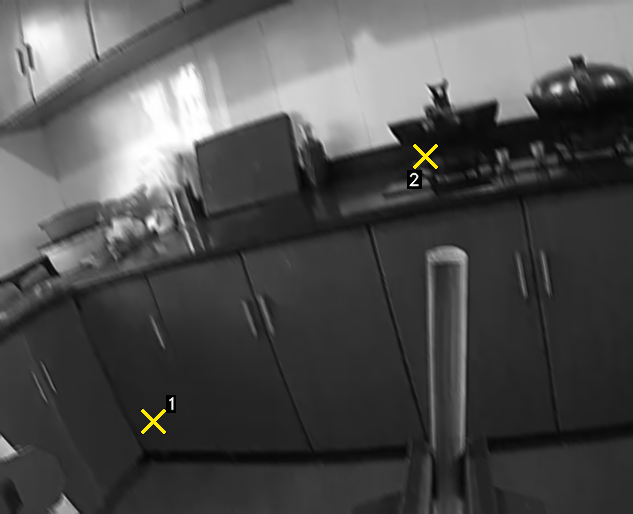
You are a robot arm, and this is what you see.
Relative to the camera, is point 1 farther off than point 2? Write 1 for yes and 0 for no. 1
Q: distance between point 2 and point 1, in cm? approx 131 cm
